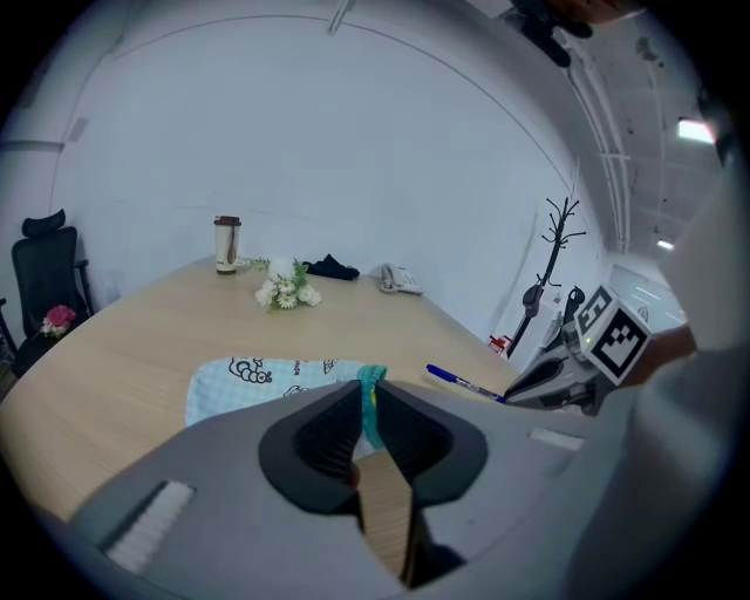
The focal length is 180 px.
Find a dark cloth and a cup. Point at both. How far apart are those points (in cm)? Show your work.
Dark cloth: pixel (331, 268), depth ≈ 77.4 cm
Cup: pixel (226, 244), depth ≈ 45.8 cm
Gap across the image ≈ 28.2 cm
Depth gap = 77.4 − 45.8 = 31.6 cm
Straight-line distance = √(gap across the image² + depth gap²) = √(28.2² + 31.6²) = 42.4 cm
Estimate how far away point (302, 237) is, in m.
0.78
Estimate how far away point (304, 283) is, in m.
0.44
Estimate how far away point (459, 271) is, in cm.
107.6
